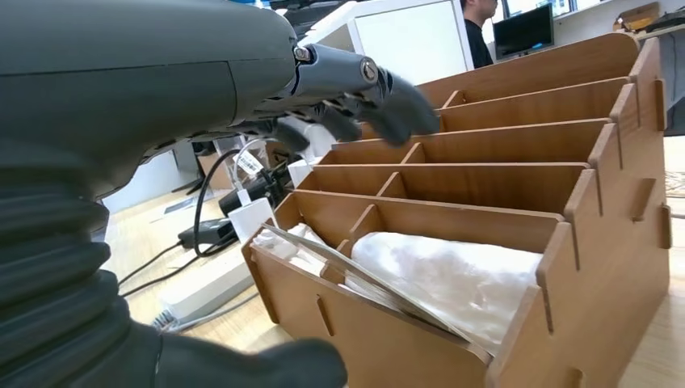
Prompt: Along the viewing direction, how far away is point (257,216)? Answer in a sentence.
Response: The z-distance from the camera to point (257,216) is 0.323 meters.

